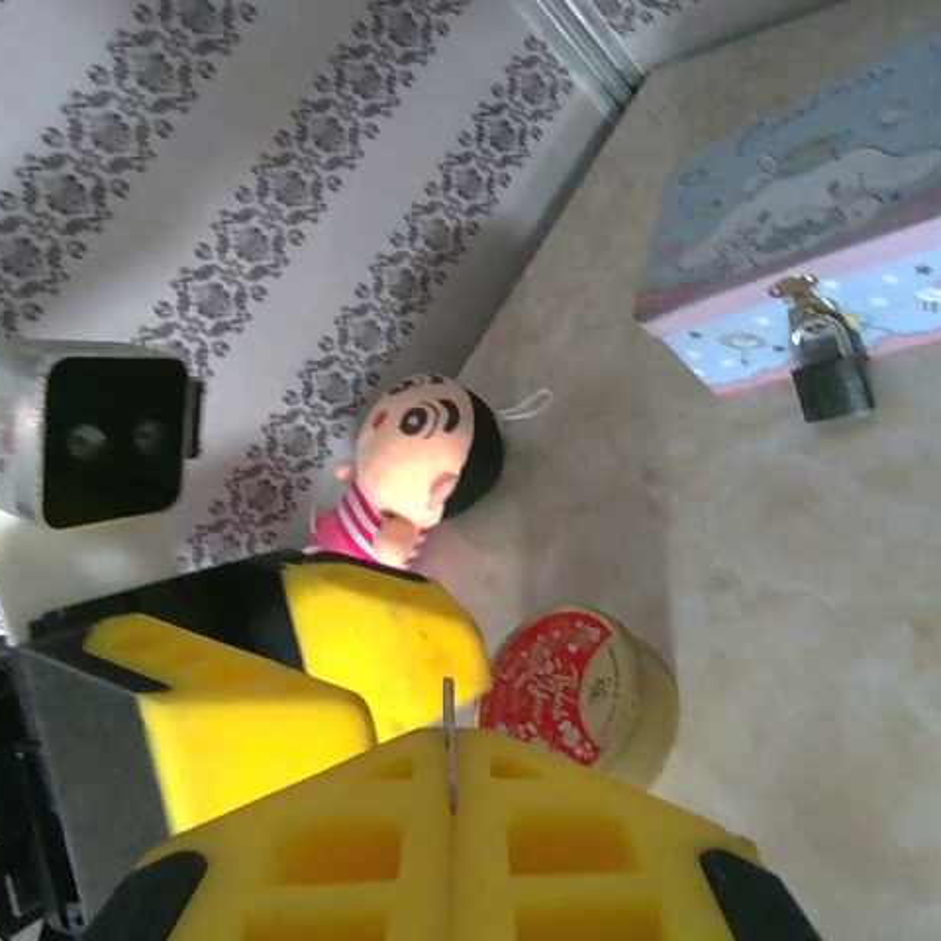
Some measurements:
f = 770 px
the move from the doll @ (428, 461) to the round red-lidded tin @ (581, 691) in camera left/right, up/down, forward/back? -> Right 74mm, then down 110mm, then back 158mm
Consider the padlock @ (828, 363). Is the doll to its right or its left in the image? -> Left
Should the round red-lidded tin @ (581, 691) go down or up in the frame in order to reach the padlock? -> Up
